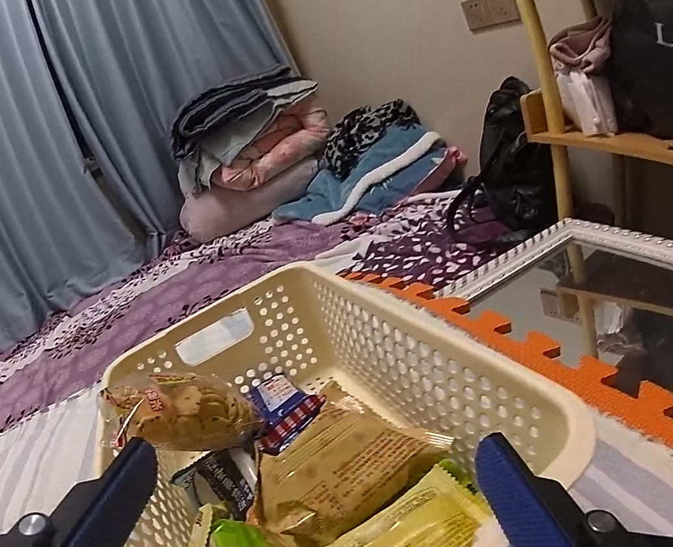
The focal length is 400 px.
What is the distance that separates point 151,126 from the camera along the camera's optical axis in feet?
4.96

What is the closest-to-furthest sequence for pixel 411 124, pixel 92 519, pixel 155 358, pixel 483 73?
pixel 92 519 → pixel 155 358 → pixel 483 73 → pixel 411 124

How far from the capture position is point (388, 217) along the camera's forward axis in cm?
105.0

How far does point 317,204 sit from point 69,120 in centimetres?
107.7

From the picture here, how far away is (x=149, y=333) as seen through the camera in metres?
0.87

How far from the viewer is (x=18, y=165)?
120.5 cm

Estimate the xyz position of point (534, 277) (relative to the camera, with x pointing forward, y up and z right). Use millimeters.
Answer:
(431, 1, 232)

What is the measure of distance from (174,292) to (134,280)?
41.3 cm

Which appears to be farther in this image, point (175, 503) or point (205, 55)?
point (205, 55)

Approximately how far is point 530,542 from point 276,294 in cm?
29.1

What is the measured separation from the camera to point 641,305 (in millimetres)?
310

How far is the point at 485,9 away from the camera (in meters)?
0.77

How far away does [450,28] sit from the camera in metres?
0.91

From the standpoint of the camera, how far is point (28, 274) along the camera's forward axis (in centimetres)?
131.2

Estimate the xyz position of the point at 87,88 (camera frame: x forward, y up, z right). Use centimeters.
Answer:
(123.9, 77.1, -95.7)

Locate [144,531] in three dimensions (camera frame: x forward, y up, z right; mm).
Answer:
(161, -133, -102)

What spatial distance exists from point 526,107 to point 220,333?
53.2 cm

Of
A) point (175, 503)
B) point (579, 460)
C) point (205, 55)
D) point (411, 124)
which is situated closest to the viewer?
point (579, 460)

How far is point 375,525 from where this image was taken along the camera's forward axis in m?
0.15

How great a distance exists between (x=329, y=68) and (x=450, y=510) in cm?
169.1

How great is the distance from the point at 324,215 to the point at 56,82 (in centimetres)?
125.5

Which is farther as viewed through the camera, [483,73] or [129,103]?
[129,103]

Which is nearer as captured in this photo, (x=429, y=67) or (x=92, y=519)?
(x=92, y=519)
